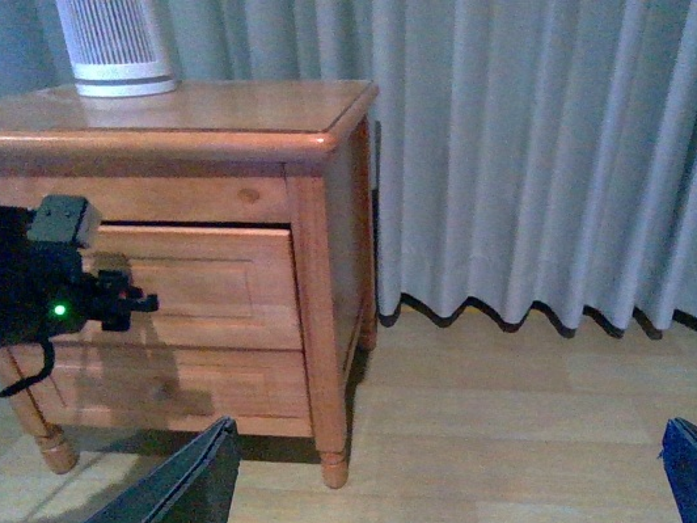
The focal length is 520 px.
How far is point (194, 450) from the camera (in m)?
0.088
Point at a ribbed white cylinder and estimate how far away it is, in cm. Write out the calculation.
Pixel: (114, 45)
Edges: (68, 56), (161, 34)
Span in pixels = √((161 − 68)² + (56 − 34)²) = 96 px
Real span ≈ 11.7 cm
Distance from the camera = focal length × real span ÷ span in pixels = 520 × 11.7 ÷ 96 = 63.4 cm
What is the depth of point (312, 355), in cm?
59.9
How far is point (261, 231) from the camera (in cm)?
52.5
